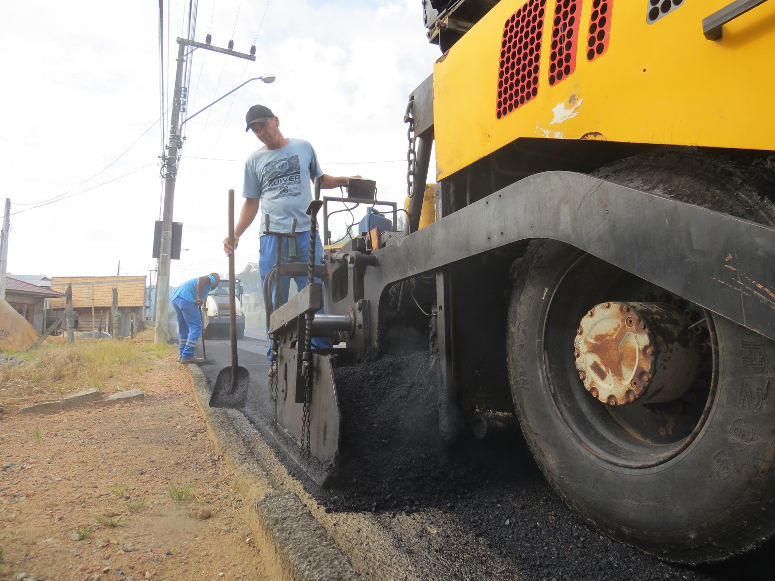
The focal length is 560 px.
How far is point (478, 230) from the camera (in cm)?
178.9
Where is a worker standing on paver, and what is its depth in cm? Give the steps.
Position in the image: (281, 195)
Edge pixels: (267, 107), (316, 346)
Apparent size = sqrt((316 - 267)**2 + (346 - 107)**2) = 244 px
Actual size ~ 156.1 cm
Distance = focal length * actual size / apparent size = 560 * 156.1 / 244 = 358.3 cm
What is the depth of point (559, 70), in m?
1.62
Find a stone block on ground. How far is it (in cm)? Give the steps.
Position in the image: (64, 402)
Edge pixels: (19, 412), (101, 393)
Apparent size = sqrt((101 - 19)**2 + (412 - 393)**2) = 84 px
Actual size ~ 67.6 cm
Distance = focal length * actual size / apparent size = 560 * 67.6 / 84 = 450.7 cm
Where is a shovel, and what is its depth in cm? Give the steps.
Position in the image: (233, 373)
Edge pixels: (230, 406), (232, 190)
Apparent size = sqrt((232 - 230)**2 + (406 - 190)**2) = 216 px
Actual size ~ 138.2 cm
Distance = focal length * actual size / apparent size = 560 * 138.2 / 216 = 358.3 cm
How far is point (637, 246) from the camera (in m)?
1.42
